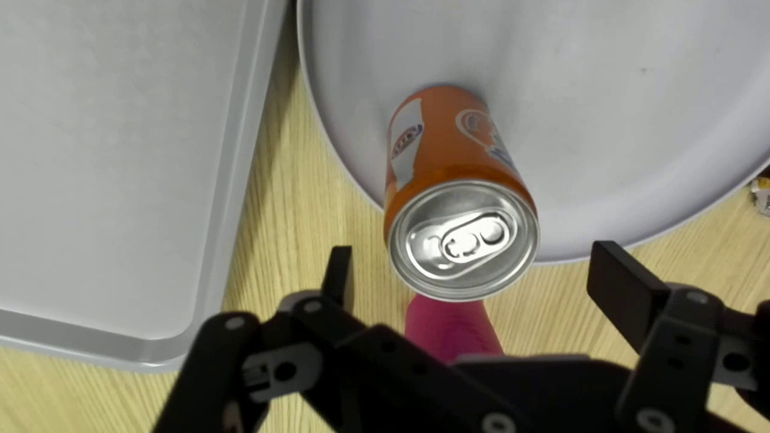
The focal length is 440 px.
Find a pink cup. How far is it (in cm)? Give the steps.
Pixel: (451, 328)
Endpoints: (405, 326), (496, 335)
Size in the image = √((496 − 405)² + (335 − 326)²) = 91 px
True size ≈ 6.0 cm
Depth = focal length × true size / size in the image = 440 × 6.0 / 91 = 29.0 cm
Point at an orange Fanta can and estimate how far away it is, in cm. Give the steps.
Pixel: (444, 144)
Endpoints: (383, 228), (512, 164)
Size in the image = √((512 − 383)² + (228 − 164)²) = 144 px
True size ≈ 5.3 cm
Depth = focal length × true size / size in the image = 440 × 5.3 / 144 = 16.2 cm
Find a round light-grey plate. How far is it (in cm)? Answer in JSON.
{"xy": [613, 133], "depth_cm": 24.4}
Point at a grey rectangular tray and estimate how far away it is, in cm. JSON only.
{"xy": [114, 150], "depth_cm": 24.8}
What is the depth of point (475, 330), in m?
0.273
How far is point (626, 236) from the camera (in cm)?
27.5
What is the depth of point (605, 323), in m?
0.330
